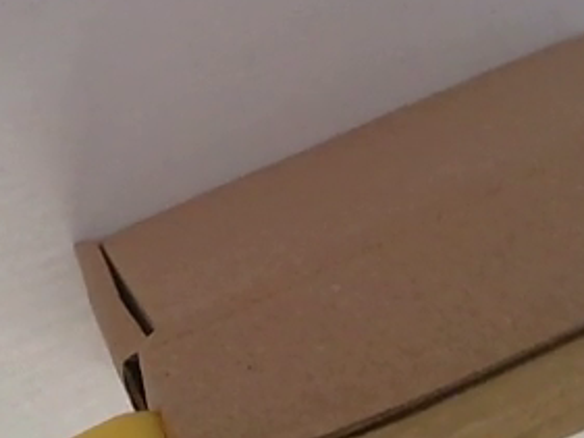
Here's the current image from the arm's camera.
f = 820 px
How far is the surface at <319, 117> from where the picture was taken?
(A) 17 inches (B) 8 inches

B

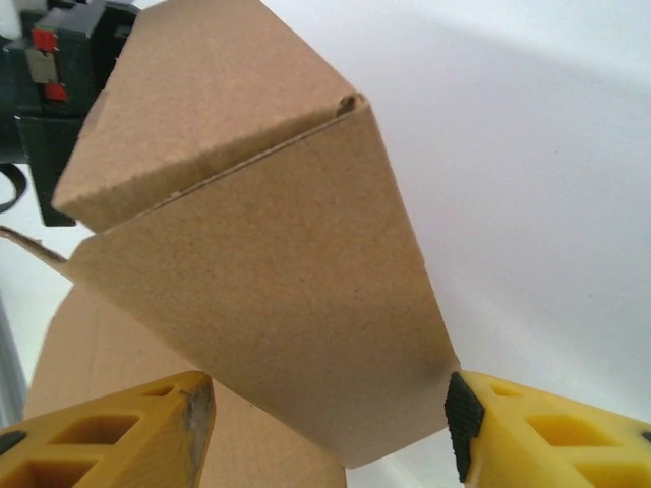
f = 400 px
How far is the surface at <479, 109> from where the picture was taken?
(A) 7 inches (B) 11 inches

B

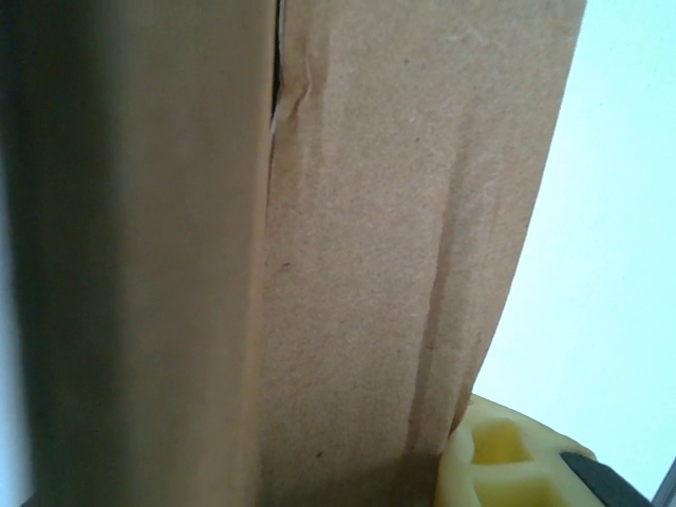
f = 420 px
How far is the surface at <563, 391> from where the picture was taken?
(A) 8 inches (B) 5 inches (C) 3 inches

A

